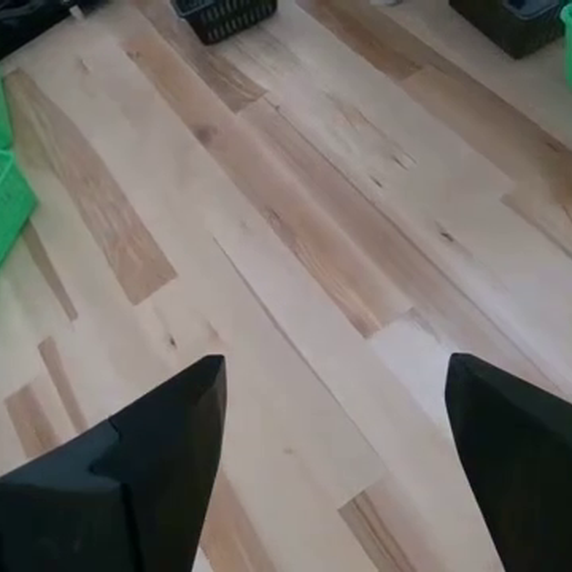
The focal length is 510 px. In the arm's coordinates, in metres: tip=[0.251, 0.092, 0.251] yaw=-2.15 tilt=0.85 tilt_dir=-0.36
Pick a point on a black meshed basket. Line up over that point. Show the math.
Black meshed basket: pixel (520, 24)
Where the gripper would land: (409, 492)
Offset right in the picture ≈ 0.130 m
Offset up in the picture ≈ 0.359 m
Picture right, in the arm's axes = (cos(yaw), sin(yaw)) = (cos(-2.15), sin(-2.15)) = (-0.547, -0.837)
Picture up, in the arm's axes = (-sin(yaw), cos(yaw)) = (0.837, -0.547)
Move = offset right · picture right + offset up · picture up = 0.130 · (-0.547, -0.837) + 0.359 · (0.837, -0.547) = (0.229, -0.305) m
Goal = tip + move = (0.251, 0.092) + (0.229, -0.305) = (0.480, -0.213) m
Length of the move = √(0.229² + (-0.305)²) = 0.381 m
Lined up already (within 0.02 m)? 0.381 ≥ 0.02, so no
